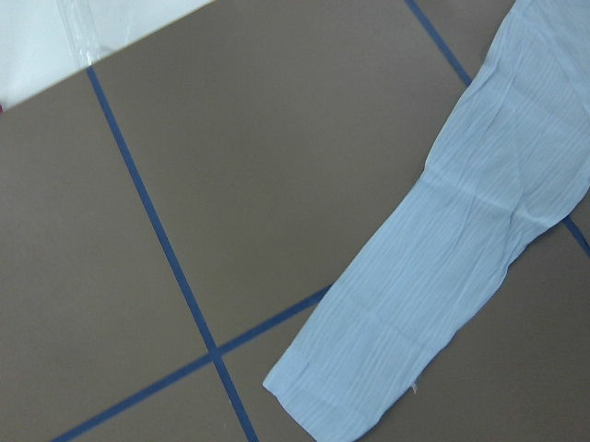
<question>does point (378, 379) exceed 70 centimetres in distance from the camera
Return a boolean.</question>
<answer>false</answer>
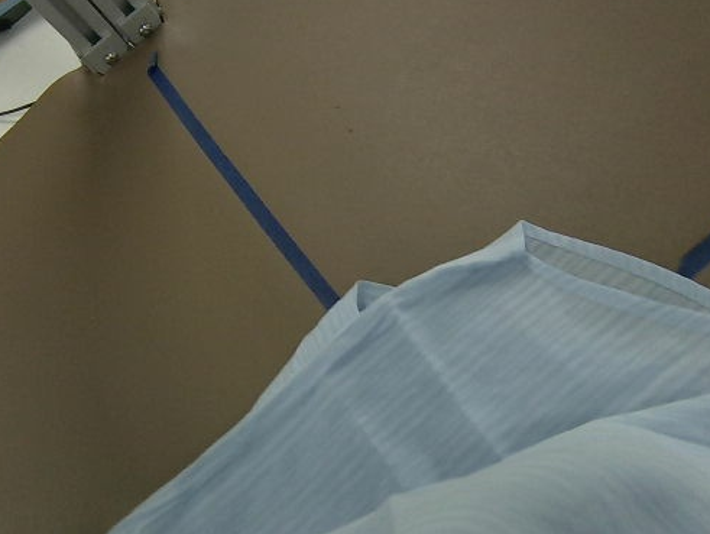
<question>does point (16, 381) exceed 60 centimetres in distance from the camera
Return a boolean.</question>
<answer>false</answer>
